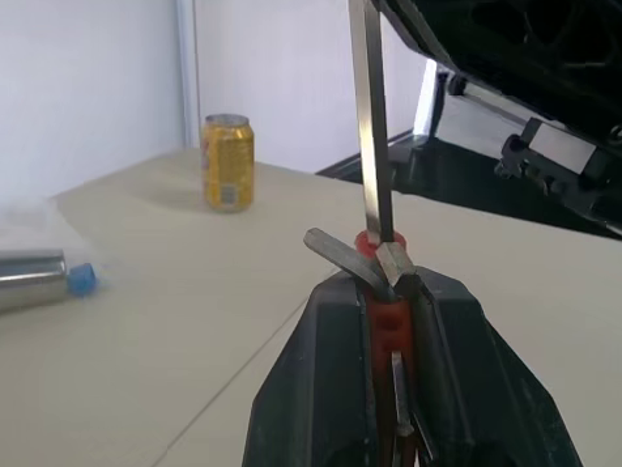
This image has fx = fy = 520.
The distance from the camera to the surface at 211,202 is 67 centimeters.
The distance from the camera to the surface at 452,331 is 7 centimeters.
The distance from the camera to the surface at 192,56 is 102 centimeters.
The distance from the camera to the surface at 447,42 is 8 centimeters.
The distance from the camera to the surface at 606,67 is 9 centimeters.
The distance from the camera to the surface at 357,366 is 7 centimeters.
